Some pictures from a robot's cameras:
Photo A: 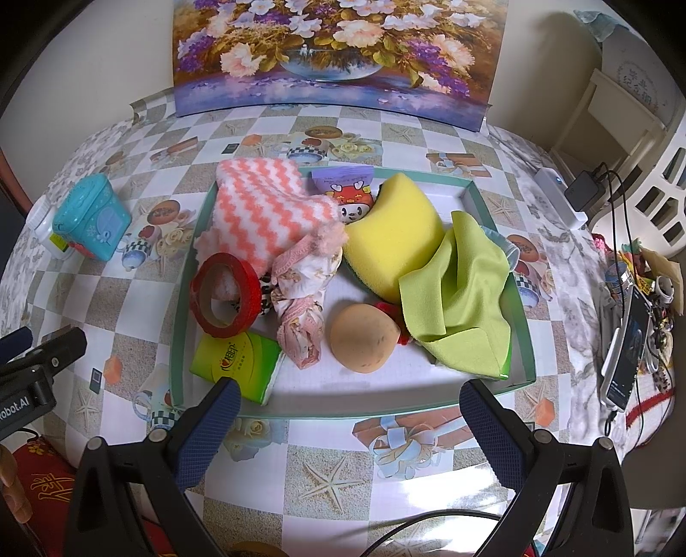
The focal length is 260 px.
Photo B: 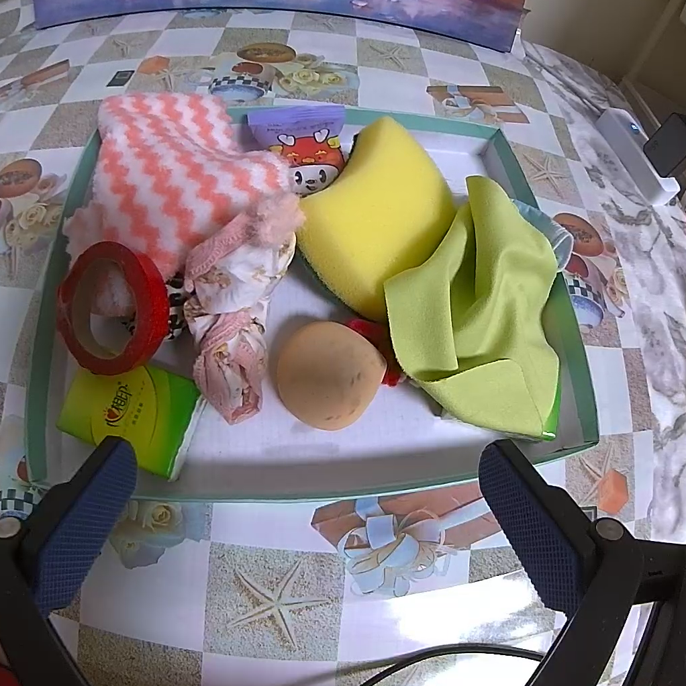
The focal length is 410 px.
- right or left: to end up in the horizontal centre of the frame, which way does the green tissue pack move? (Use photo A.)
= right
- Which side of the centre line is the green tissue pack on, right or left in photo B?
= left
